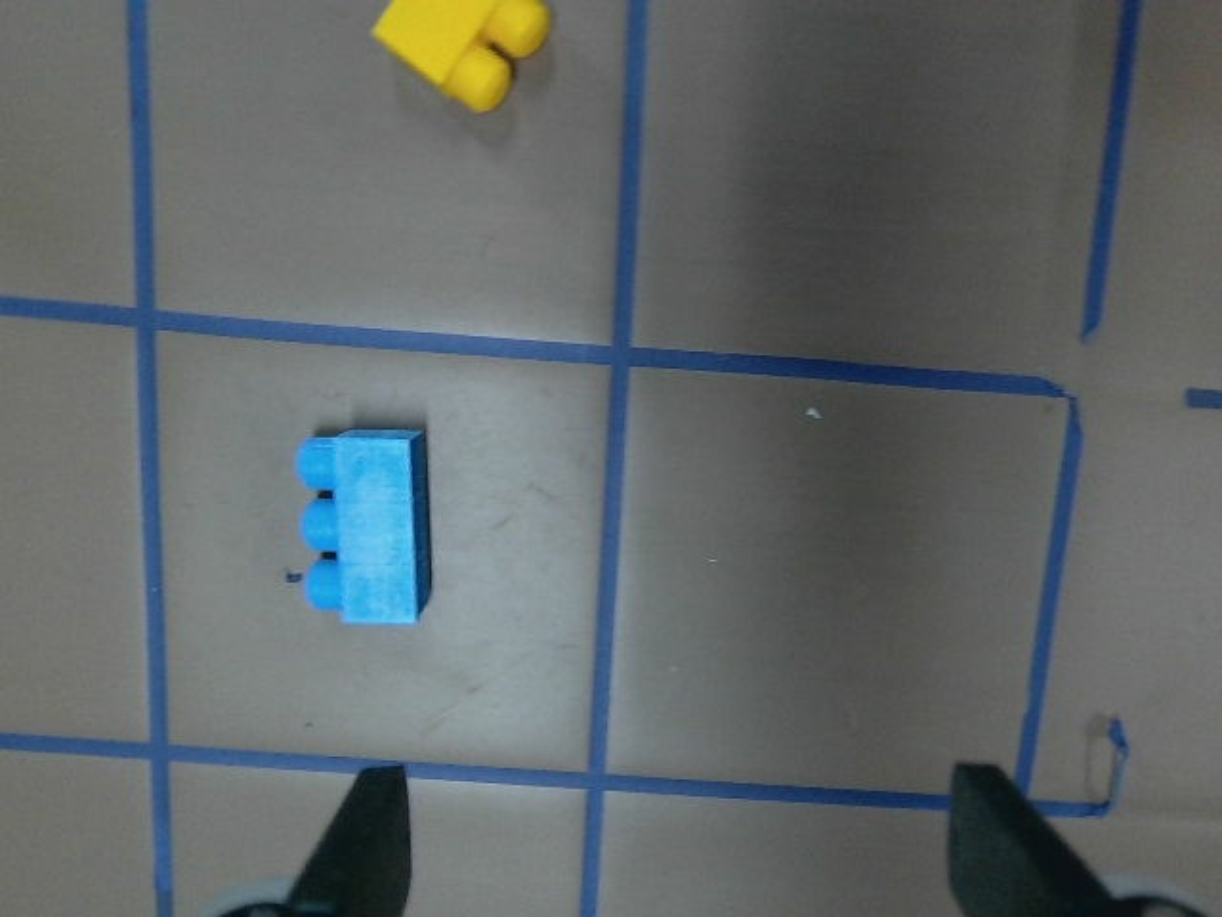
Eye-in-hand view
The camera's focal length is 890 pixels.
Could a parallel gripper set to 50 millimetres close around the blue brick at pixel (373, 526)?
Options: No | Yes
No

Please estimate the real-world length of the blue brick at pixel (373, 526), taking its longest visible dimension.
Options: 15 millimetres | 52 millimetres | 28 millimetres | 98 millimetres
98 millimetres

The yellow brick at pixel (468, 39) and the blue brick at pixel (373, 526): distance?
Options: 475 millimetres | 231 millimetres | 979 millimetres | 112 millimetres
231 millimetres

